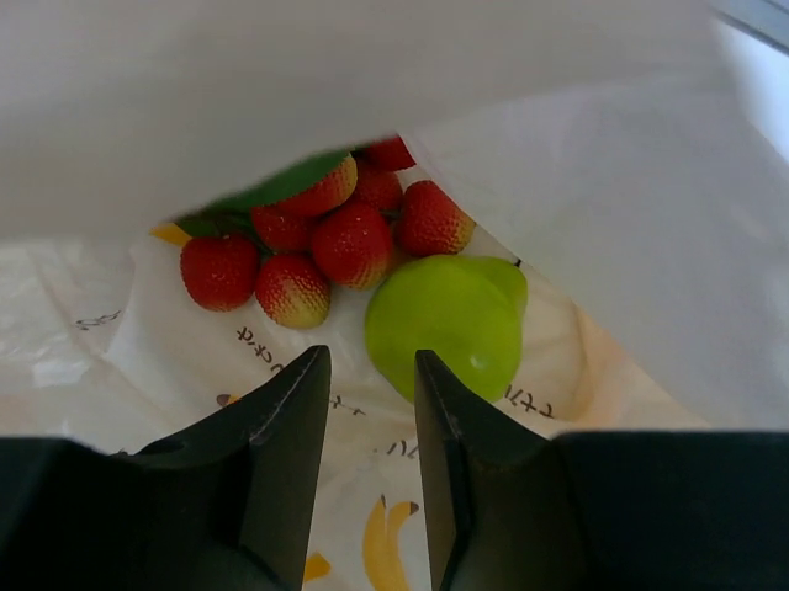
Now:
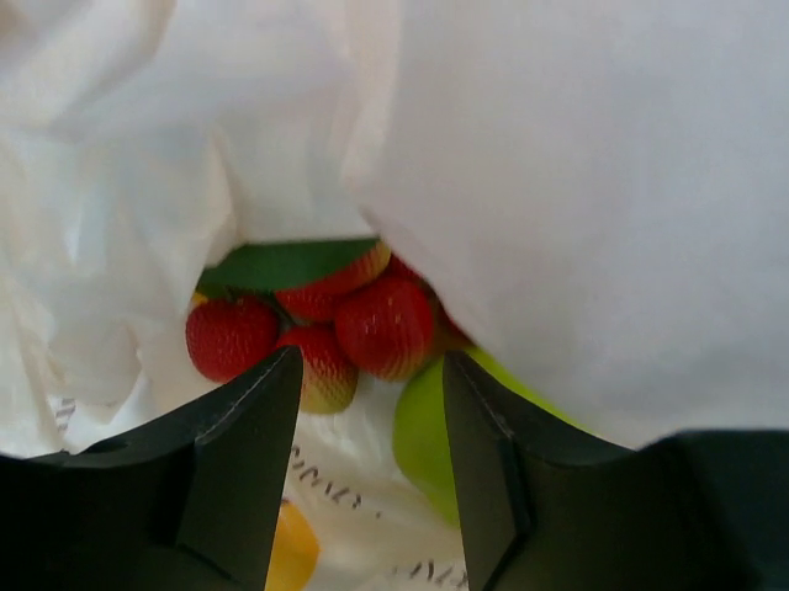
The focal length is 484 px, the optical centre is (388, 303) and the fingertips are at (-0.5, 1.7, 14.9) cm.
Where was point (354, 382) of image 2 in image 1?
[329, 295]
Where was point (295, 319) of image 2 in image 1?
[274, 250]
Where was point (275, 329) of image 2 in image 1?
[257, 261]
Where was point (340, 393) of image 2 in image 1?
[318, 308]
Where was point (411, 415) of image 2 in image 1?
[380, 316]
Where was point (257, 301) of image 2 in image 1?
[241, 235]
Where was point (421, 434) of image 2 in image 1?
[390, 333]
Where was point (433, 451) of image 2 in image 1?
[401, 346]
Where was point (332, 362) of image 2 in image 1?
[310, 283]
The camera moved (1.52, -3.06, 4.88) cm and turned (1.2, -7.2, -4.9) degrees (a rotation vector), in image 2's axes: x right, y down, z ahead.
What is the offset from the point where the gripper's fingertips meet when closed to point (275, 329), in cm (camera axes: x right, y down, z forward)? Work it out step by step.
Same point in image 1: (257, 261)
Lens distortion: small
Corrected for the turn = (257, 261) rotated by (-1.2, 7.2, 4.9) degrees = (324, 264)
Disparity in y = 264 − 329 = -65 px
Pixels from centre = 264 − 303 = -39 px
Depth = (focal length × move down − pixels from centre × move ahead) ÷ disparity = (484 × (-3.06) − (-39) × 4.88) ÷ (-65) = (-1481.04 − (-190.32)) ÷ (-65) = -1290.72 ÷ (-65) = 19.9 cm
Right of the camera = (x − centre x) × depth ÷ focal length = (275 − 388) × 19.9 ÷ 484 = -4.6 cm
Down from the camera = (y − centre y) × depth ÷ focal length = (329 − 303) × 19.9 ÷ 484 = 1.1 cm
From the fingertips = (right, down, depth) − fingertips = (-4.6, 1.1, 19.9) − (-0.5, 1.7, 14.9) = (-4.1, -0.6, 5.0) cm
Between the fingers? no
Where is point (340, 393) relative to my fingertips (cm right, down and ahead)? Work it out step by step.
Same point in image 1: (318, 308)
Lens distortion: small
Corrected for the turn = (318, 308) rotated by (-1.2, 7.2, 4.9) degrees = (379, 315)
Disparity in y = 315 − 393 = -78 px
Pixels from centre = 315 − 303 = 12 px
Depth = (focal length × move down − pixels from centre × move ahead) ÷ disparity = (484 × (-3.06) − 12 × 4.88) ÷ (-78) = (-1481.04 − 58.56) ÷ (-78) = -1539.6 ÷ (-78) = 19.7 cm
Right of the camera = (x − centre x) × depth ÷ focal length = (340 − 388) × 19.7 ÷ 484 = -2.0 cm
Down from the camera = (y − centre y) × depth ÷ focal length = (393 − 303) × 19.7 ÷ 484 = 3.7 cm
From the fingertips = (right, down, depth) − fingertips = (-2.0, 3.7, 19.7) − (-0.5, 1.7, 14.9) = (-1.5, 2.0, 4.8) cm
Between the fingers? no
